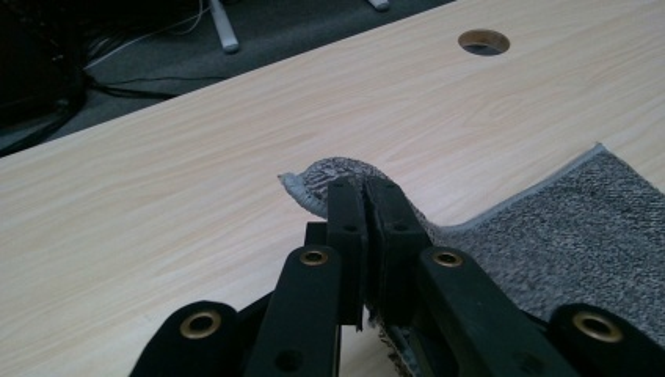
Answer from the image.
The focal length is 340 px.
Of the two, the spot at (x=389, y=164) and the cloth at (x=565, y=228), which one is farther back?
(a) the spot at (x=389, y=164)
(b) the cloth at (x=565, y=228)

a

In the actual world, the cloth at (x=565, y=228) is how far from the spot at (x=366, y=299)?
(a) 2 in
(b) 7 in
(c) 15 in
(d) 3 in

b

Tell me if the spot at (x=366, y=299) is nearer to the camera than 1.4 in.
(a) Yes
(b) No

b

